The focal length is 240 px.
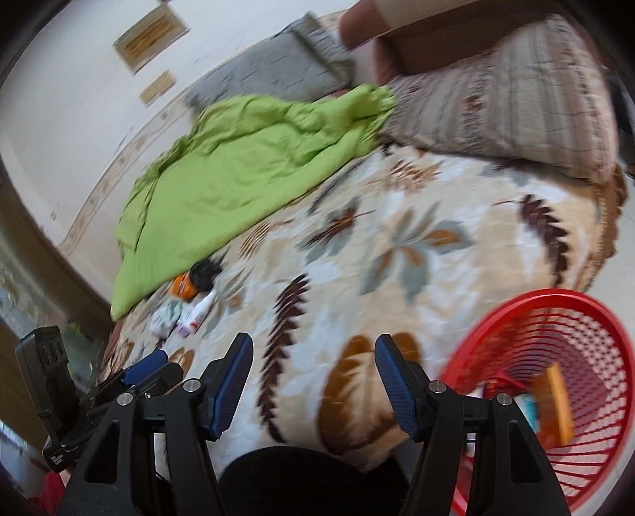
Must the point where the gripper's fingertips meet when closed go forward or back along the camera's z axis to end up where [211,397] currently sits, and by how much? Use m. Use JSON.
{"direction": "back", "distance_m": 0.058}

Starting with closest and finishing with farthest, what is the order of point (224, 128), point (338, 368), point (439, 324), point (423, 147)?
point (439, 324), point (338, 368), point (423, 147), point (224, 128)

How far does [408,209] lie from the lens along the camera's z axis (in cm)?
34.7

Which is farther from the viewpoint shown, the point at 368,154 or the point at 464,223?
the point at 368,154

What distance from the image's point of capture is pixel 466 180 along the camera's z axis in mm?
316

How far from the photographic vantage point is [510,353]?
0.524 feet

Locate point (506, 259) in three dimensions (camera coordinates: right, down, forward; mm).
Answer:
(210, -16, 203)

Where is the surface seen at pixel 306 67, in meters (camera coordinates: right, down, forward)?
(-0.026, -0.803, 0.691)

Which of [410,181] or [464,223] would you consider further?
[410,181]

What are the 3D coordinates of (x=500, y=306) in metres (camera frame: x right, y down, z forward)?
(0.168, 0.029, 0.169)

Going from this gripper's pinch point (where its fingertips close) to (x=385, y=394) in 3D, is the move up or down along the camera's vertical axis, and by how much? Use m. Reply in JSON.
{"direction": "down", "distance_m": 0.078}

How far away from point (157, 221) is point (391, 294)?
2.661ft

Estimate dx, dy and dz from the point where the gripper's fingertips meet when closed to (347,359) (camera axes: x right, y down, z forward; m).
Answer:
(0.034, 0.050, 0.108)

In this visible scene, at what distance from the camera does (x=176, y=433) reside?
51mm

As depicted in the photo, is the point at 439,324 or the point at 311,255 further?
the point at 311,255

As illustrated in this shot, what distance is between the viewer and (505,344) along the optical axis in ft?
0.540

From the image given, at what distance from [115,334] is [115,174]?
759mm

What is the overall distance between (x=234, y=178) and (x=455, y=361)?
2.493 feet

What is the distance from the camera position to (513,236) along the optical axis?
211 millimetres

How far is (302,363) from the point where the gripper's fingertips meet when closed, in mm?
146

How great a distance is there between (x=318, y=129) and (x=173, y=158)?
61.9 centimetres

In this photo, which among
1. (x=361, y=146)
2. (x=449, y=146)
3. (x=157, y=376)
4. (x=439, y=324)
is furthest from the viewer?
(x=361, y=146)

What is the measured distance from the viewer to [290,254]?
1.457ft

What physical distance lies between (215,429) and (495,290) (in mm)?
256

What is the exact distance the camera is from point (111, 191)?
85.9 centimetres

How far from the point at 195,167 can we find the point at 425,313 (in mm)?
890

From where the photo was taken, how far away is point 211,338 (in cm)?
38.9
